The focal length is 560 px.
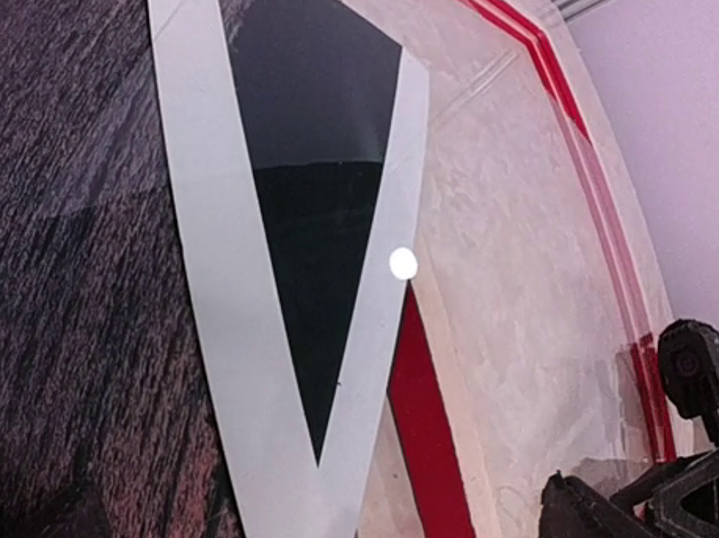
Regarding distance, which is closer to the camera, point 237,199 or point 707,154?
point 237,199

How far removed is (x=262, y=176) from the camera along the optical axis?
0.156 metres

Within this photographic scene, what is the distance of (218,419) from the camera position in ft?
0.408

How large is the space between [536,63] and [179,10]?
14.96 inches

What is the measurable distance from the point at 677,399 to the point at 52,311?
1.067 ft

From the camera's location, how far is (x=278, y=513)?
0.127m

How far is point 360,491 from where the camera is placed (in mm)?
147

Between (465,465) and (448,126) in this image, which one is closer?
(465,465)

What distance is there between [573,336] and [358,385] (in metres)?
0.211

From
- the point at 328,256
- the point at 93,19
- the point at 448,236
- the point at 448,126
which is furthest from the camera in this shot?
the point at 448,126

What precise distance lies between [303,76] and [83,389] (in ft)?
0.423

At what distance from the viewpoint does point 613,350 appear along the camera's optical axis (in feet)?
1.248

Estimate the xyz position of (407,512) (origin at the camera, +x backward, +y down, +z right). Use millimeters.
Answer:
(-166, 78, 16)

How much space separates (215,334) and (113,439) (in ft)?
0.119

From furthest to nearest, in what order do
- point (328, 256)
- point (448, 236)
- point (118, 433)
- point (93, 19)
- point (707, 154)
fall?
1. point (707, 154)
2. point (448, 236)
3. point (328, 256)
4. point (93, 19)
5. point (118, 433)

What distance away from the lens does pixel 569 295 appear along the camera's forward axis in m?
0.335

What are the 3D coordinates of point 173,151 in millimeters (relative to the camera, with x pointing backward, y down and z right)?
(-136, -30, -48)

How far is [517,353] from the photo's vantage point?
0.846 ft

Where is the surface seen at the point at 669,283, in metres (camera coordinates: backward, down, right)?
(-0.674, 0.023, 0.421)

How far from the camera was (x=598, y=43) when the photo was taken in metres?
0.714

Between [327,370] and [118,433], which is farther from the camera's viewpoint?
[327,370]

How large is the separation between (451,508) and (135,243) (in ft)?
0.409

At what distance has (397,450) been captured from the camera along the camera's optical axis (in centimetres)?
17.1
